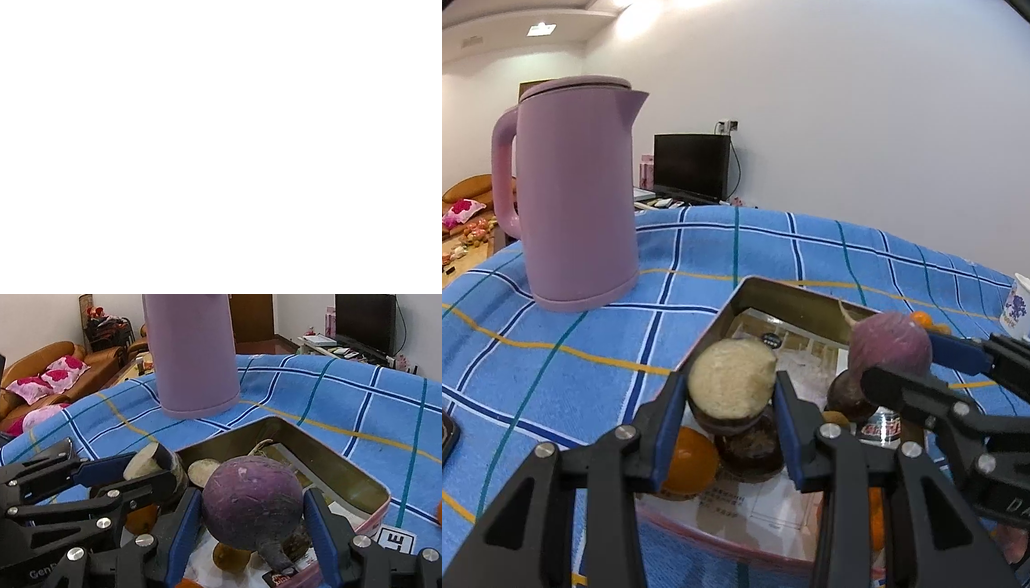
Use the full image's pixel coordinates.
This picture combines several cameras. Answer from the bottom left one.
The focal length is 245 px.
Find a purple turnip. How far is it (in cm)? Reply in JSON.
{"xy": [252, 504], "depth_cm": 10.0}
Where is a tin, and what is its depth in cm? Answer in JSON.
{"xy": [363, 486], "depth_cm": 17.4}
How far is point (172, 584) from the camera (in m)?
0.063
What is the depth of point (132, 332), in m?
3.598
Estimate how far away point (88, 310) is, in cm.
307.5
